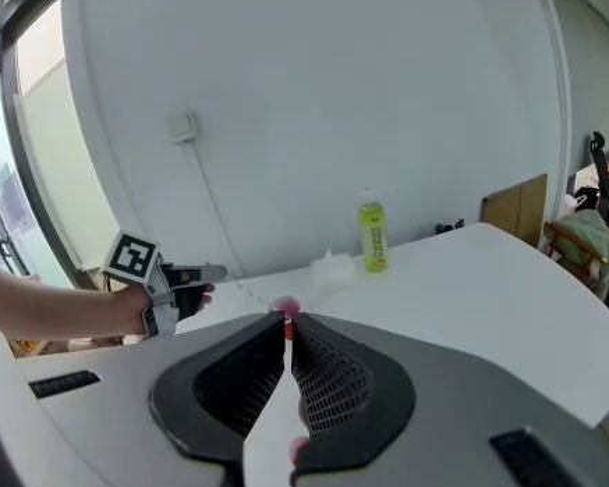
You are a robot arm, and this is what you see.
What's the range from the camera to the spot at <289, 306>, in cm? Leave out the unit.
43.9

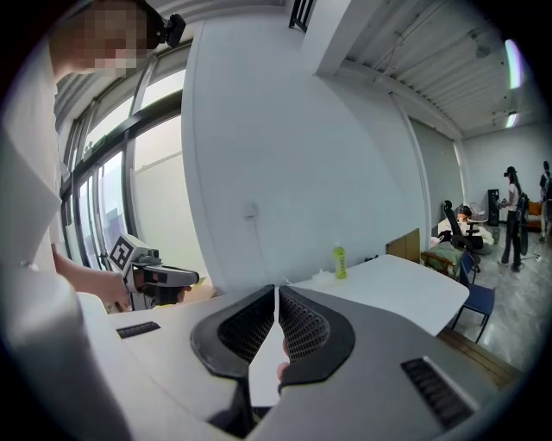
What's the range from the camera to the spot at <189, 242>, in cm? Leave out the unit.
98.2

